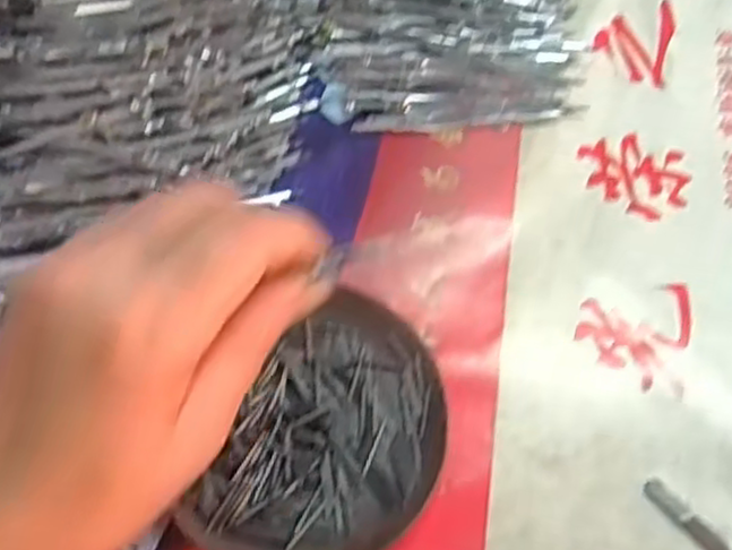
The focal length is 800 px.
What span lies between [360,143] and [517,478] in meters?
0.17

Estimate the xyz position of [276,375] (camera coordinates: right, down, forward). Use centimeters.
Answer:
(-3.7, 4.2, 34.9)

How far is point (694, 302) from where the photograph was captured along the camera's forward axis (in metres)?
0.36

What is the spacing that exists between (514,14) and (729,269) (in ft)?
0.54

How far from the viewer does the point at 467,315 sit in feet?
1.19

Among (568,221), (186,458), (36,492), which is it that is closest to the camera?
(36,492)

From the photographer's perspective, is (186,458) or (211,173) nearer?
(186,458)

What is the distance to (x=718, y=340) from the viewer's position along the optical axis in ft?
1.14

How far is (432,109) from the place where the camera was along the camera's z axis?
40.0 cm

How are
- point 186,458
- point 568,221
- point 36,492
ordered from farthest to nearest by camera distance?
point 568,221 > point 186,458 > point 36,492

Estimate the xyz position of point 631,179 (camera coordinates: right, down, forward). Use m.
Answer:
(0.131, -0.047, 0.383)

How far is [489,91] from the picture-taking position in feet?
1.30

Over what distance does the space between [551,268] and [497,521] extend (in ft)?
0.37

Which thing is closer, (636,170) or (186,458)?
(186,458)

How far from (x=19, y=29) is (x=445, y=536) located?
0.33 meters

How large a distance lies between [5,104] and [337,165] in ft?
0.56

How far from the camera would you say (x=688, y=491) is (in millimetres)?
325

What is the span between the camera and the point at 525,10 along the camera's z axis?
1.320ft

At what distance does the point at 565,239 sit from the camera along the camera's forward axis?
37.1 cm

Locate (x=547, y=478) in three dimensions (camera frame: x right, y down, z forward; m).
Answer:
(0.075, 0.083, 0.333)

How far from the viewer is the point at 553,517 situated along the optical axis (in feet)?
1.07

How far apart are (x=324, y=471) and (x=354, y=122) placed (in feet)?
0.56
